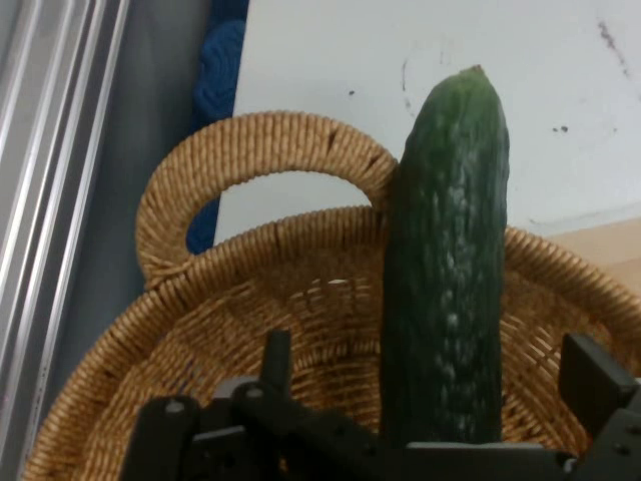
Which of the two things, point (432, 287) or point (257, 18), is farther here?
point (257, 18)

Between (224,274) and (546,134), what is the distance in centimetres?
19.8

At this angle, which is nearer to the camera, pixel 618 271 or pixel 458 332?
pixel 458 332

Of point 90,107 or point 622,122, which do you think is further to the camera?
point 90,107

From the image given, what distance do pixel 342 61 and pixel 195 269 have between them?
18.9 centimetres

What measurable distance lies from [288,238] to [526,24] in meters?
0.217

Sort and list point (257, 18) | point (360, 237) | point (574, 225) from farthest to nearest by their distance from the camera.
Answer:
point (257, 18)
point (574, 225)
point (360, 237)

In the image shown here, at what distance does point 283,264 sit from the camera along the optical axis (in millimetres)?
255

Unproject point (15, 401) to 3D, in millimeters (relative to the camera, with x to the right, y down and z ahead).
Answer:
(-165, 87, 331)

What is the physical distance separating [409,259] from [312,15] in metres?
0.248

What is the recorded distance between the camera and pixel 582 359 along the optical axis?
0.504ft

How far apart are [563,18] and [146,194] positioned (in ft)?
0.890

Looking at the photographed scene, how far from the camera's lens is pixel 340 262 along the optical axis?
0.851 feet

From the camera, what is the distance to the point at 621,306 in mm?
212

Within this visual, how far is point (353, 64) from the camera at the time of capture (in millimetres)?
368

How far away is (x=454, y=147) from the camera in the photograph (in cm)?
19.0

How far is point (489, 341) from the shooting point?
18.2cm

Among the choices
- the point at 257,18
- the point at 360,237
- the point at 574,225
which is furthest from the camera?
the point at 257,18

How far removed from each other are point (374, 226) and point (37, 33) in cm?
29.0

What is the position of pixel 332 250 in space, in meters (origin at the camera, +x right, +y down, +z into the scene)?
(0.005, 0.004, 0.252)

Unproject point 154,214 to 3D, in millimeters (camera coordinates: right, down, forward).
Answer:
(-59, -9, 215)

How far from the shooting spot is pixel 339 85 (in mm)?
364

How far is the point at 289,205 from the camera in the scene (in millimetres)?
344
